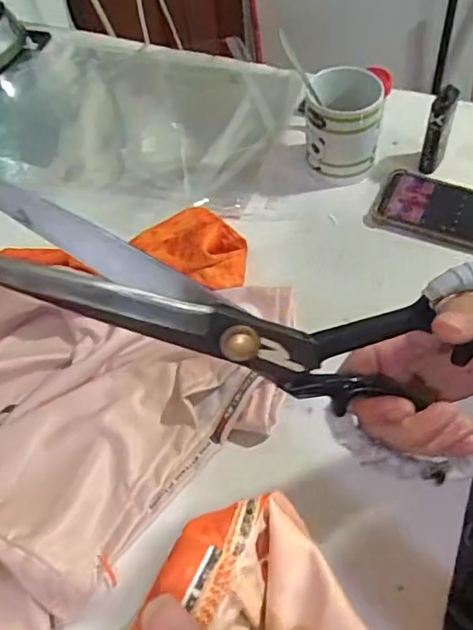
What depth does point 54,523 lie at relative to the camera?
418 mm

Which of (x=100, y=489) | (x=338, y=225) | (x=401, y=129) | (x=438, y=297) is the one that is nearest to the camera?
(x=438, y=297)

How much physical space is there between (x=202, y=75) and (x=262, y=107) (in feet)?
0.386

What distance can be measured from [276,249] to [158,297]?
0.336 m

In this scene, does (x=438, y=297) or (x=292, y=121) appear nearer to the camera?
(x=438, y=297)

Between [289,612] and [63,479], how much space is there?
12.30 inches

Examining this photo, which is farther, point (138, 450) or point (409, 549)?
point (138, 450)

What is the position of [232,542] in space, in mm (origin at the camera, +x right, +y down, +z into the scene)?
(-1, 70, 169)

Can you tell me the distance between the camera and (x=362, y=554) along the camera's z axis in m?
0.396

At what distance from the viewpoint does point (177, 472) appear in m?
0.449

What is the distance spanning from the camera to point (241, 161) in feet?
2.140

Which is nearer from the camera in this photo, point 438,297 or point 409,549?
point 438,297

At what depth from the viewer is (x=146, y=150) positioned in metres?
0.693

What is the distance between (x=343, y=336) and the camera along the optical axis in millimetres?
258

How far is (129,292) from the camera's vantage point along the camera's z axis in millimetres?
249

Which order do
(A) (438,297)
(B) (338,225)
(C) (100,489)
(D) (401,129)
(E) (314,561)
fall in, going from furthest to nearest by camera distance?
(D) (401,129)
(B) (338,225)
(C) (100,489)
(A) (438,297)
(E) (314,561)

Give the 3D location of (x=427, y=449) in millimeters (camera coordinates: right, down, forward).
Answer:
(98, 68, 270)

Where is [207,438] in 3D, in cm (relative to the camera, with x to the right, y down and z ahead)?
(-2.3, 10.3, 45.9)

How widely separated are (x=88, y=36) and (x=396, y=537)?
765mm

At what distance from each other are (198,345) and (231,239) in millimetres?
333

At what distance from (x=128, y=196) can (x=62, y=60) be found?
0.313m

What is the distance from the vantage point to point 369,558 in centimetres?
39.3

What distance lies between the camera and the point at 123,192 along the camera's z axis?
0.625 metres
